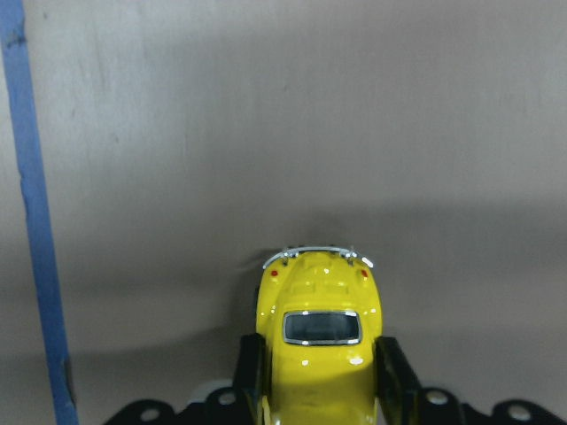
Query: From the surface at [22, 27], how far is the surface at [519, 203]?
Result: Approximately 21 cm
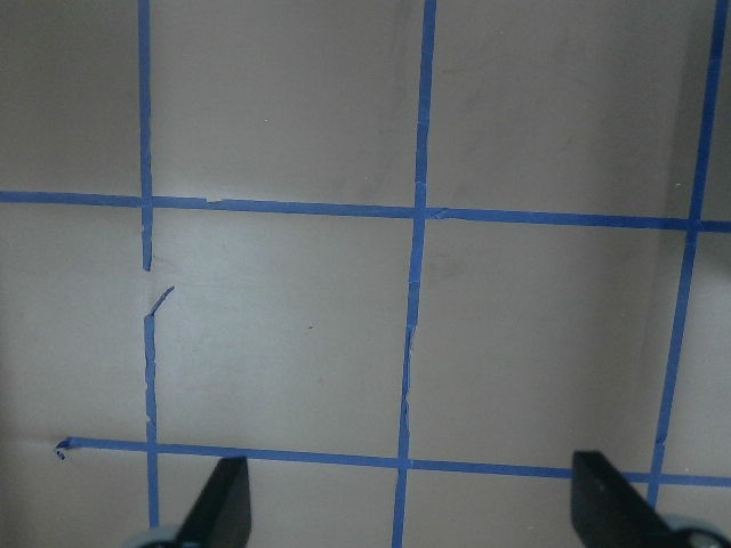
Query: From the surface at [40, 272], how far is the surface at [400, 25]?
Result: Approximately 40 cm
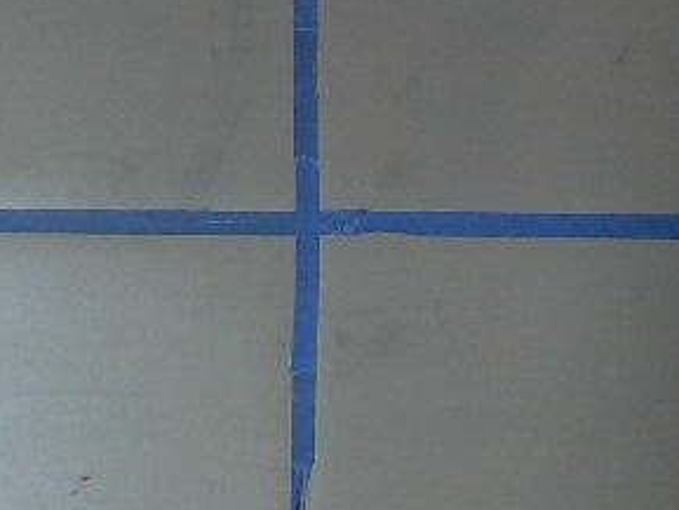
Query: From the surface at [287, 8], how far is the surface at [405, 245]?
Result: Approximately 11 cm
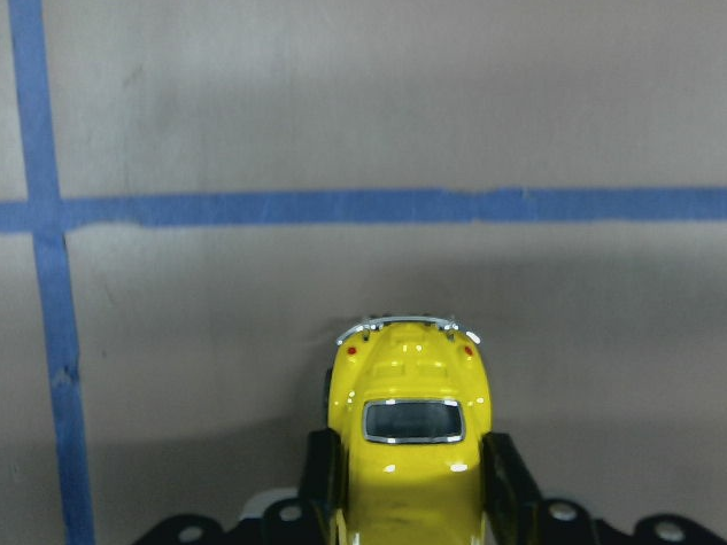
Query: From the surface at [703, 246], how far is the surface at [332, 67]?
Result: Approximately 12 cm
